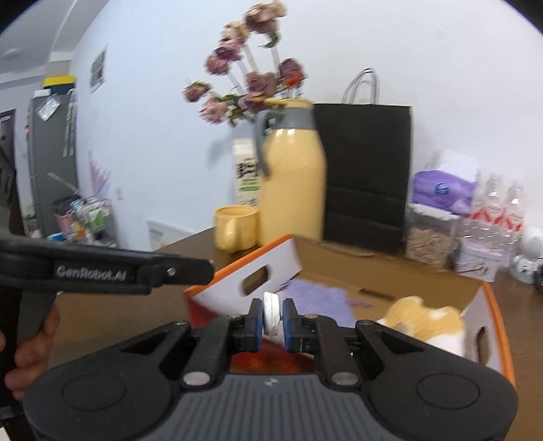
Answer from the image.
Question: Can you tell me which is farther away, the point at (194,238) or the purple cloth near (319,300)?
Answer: point at (194,238)

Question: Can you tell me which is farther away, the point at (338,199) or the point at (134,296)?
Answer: point at (338,199)

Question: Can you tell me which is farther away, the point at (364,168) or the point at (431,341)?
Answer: point at (364,168)

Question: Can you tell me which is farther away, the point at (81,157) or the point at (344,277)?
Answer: point at (81,157)

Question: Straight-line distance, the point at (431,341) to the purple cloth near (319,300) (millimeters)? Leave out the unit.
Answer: 163

